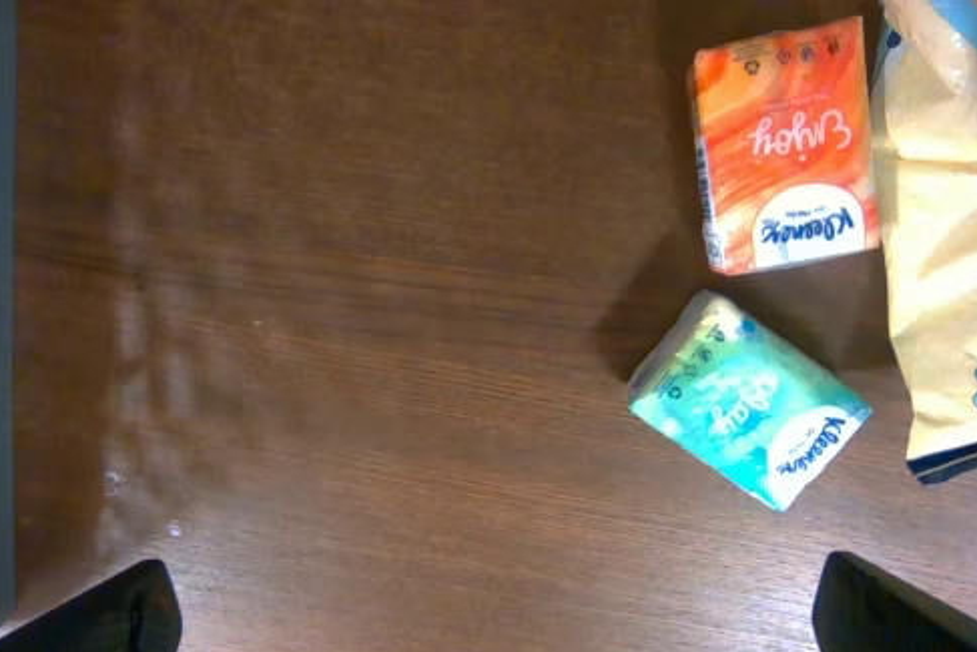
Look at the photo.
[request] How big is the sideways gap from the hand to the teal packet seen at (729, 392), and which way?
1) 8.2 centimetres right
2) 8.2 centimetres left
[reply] 1
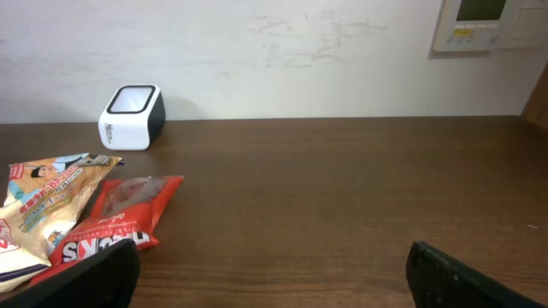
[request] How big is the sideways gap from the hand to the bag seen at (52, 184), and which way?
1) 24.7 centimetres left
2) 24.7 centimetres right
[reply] 1
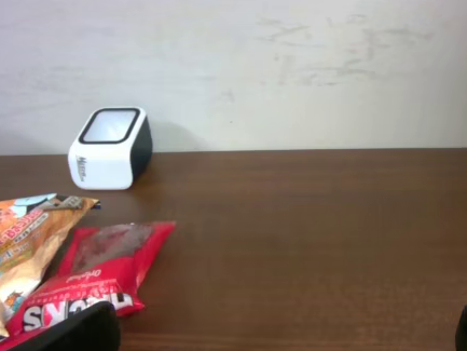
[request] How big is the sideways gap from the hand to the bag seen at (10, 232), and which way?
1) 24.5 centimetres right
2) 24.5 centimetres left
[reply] 2
